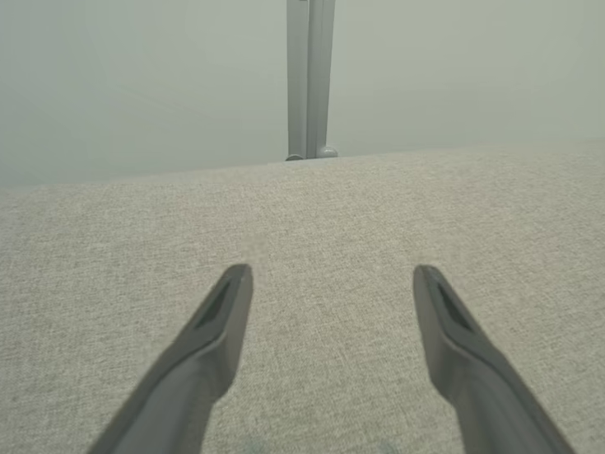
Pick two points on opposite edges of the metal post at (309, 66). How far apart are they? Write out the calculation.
True size ≈ 6.4 cm
Endpoints: (287, 66), (330, 66)
Size in pixels = 330 - 287 = 43 px
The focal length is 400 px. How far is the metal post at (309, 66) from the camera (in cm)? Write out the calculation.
Distance = focal length * true size / size in pixels = 400 * 6.4 / 43 = 59.5 cm
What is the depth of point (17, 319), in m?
0.171
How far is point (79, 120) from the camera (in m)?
0.524
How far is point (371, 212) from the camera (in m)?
0.258
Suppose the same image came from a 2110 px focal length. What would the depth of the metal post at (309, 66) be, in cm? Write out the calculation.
Distance = focal length * true size / size in pixels = 2110 * 6.4 / 43 = 314.0 cm
